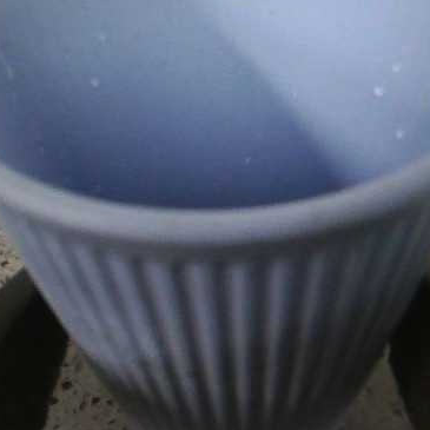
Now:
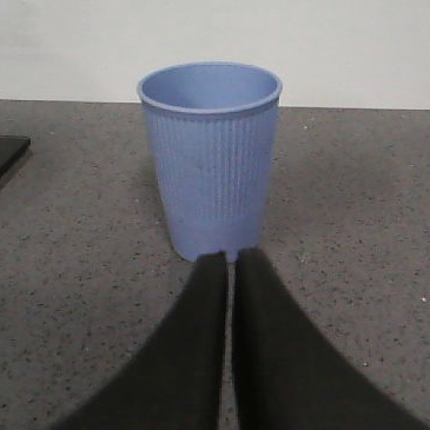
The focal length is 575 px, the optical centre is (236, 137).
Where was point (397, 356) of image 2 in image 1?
out of view
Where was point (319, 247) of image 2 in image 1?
out of view
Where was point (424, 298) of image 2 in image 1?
out of view
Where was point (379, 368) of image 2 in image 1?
out of view
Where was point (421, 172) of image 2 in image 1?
out of view
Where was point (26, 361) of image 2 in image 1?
out of view
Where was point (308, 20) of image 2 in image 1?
out of view
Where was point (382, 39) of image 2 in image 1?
out of view
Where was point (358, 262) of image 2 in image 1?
out of view
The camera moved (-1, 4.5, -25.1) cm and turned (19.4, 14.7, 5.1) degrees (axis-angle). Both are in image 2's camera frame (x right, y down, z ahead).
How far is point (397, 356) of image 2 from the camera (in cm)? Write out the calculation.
Match in image 1: out of view, so can't triangulate
Depth ~ 28.6 cm
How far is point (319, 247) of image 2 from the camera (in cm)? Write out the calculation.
Match in image 1: out of view, so can't triangulate
Depth ~ 36.7 cm
